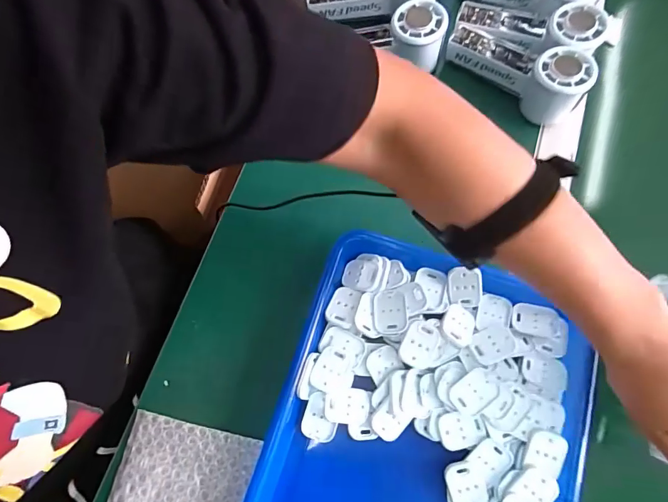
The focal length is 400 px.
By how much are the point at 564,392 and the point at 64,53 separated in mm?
408

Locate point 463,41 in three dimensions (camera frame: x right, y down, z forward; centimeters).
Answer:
(14.2, -22.9, 44.3)

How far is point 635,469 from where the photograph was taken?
2.173 ft

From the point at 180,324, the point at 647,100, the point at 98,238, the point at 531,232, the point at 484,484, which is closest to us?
the point at 98,238

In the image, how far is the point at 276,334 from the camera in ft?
1.467

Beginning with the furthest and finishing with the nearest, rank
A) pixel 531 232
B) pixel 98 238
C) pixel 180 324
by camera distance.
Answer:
pixel 180 324, pixel 531 232, pixel 98 238

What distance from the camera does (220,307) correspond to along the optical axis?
0.443m

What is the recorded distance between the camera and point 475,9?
45.1 cm

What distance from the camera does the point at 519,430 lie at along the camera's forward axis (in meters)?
0.338

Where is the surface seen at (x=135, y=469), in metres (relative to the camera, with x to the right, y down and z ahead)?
(-0.174, 0.191, 0.354)

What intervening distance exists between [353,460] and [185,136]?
30.4cm

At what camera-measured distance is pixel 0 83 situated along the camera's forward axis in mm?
139

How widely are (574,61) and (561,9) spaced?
7.0 cm

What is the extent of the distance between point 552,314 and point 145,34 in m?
0.377

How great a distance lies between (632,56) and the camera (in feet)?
5.127

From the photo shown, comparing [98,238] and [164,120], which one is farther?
[98,238]

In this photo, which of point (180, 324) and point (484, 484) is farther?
point (180, 324)

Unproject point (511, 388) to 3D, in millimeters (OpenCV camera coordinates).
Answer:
(153, 118, 347)

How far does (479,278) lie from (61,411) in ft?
1.217

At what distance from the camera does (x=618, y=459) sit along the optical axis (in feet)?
2.220

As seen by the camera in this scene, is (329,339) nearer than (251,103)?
No

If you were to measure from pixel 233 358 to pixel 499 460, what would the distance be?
0.274 meters

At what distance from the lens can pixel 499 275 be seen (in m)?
0.372
